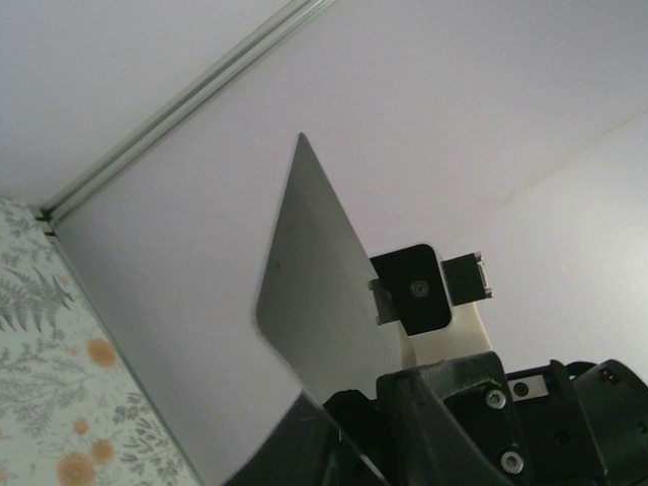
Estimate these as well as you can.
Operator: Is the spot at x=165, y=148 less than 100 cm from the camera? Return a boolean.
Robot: true
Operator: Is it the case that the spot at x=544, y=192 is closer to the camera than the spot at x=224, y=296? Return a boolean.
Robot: true
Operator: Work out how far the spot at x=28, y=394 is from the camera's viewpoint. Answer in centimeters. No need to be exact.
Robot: 50 cm
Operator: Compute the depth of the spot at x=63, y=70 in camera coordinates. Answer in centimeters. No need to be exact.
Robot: 55 cm
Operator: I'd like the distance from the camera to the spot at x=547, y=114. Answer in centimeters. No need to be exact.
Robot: 60 cm
